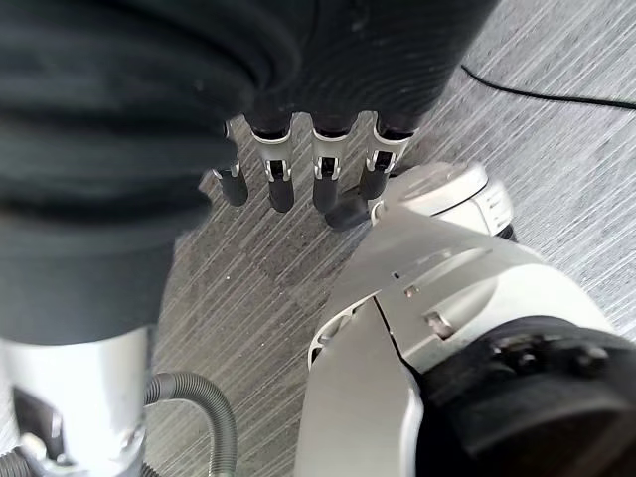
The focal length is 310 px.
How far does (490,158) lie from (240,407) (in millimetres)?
767

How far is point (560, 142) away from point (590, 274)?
246mm

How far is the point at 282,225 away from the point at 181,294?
11.72 inches

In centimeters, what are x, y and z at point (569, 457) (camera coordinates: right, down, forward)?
(6.0, 4.5, 6.9)

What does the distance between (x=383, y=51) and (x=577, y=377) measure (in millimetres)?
94

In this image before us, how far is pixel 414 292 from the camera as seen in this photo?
143mm

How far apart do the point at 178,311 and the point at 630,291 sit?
90.8 cm

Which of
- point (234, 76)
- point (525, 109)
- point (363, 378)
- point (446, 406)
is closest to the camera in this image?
point (234, 76)

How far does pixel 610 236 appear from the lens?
545 mm

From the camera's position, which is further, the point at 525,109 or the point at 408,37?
the point at 525,109

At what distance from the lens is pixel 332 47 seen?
6.5 centimetres

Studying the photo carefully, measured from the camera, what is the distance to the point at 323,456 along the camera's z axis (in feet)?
0.349

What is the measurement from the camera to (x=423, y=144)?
1.825 ft

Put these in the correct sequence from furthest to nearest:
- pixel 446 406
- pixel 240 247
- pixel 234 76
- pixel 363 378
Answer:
pixel 240 247 > pixel 363 378 > pixel 446 406 > pixel 234 76

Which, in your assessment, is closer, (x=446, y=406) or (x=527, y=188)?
(x=446, y=406)

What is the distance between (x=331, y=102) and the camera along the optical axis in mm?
89

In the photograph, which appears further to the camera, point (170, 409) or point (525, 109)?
point (170, 409)

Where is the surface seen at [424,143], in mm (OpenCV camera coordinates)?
(216, -197, 555)

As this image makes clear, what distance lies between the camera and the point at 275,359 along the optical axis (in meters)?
0.731

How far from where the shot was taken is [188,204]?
6.4cm

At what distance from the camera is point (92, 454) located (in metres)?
0.078

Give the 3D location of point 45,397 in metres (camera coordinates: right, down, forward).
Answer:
(-0.051, 0.029, 0.062)

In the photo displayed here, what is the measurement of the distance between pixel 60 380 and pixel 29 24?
59mm
